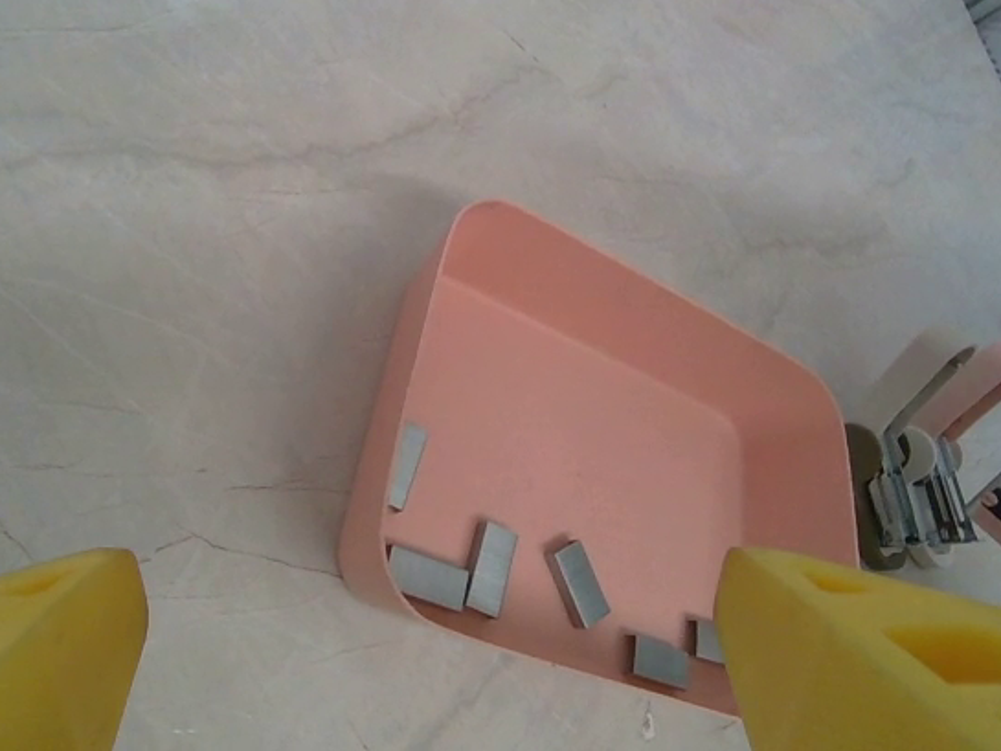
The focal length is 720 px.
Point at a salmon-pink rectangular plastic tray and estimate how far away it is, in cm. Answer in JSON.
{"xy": [592, 408], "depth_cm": 27.4}
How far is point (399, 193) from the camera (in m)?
0.27
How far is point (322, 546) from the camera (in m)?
0.21
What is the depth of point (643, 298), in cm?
25.9
